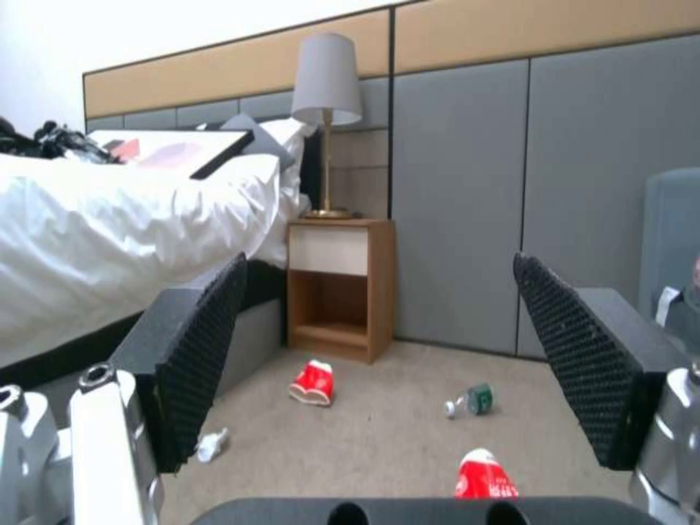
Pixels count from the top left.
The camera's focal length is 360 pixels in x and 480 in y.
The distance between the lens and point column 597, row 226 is 1.2 m.
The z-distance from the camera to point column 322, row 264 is 1.4 m.
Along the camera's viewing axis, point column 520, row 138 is 1.3 m out.
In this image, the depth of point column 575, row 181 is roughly 1.3 m.
